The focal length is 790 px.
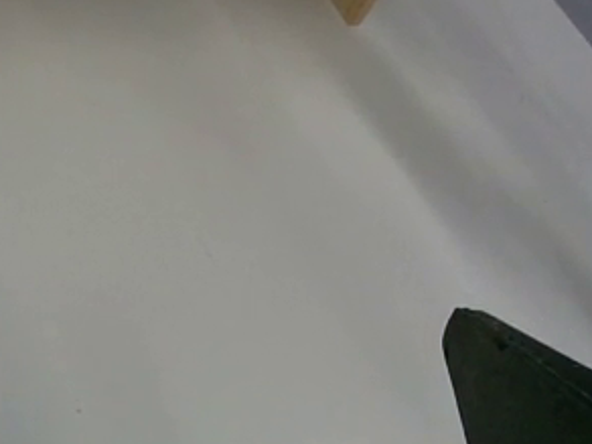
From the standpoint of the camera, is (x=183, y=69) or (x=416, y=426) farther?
(x=183, y=69)

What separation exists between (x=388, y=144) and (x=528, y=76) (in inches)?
9.25

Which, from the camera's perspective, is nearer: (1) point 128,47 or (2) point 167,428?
(2) point 167,428

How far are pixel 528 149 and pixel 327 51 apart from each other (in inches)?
8.08

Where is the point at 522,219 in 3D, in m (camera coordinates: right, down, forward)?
(0.187, -0.002, 0.674)

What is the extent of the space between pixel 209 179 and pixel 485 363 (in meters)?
0.43

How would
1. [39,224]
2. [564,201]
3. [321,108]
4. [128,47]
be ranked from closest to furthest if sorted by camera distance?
[39,224] → [128,47] → [321,108] → [564,201]

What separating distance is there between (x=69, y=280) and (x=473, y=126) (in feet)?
1.34

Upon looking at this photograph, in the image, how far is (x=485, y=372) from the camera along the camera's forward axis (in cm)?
13.5

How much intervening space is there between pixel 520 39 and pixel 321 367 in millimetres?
489

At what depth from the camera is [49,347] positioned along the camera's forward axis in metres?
0.43

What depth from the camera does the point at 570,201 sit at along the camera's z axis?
71.9 centimetres

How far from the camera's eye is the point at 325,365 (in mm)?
504

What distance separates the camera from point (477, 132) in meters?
0.71

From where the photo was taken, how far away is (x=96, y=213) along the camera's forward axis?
0.49m

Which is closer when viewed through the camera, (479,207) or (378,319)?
(378,319)

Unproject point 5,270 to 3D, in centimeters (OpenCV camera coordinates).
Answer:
(-16.7, 2.8, 44.2)

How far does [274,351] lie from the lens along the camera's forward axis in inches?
19.43

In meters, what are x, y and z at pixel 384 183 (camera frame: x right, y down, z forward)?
(0.068, -0.030, 0.625)

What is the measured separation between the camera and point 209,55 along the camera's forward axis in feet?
2.03

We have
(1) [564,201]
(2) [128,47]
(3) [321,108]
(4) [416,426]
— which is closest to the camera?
(4) [416,426]

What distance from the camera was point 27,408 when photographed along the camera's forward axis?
0.41 m

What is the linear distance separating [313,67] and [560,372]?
22.62 inches
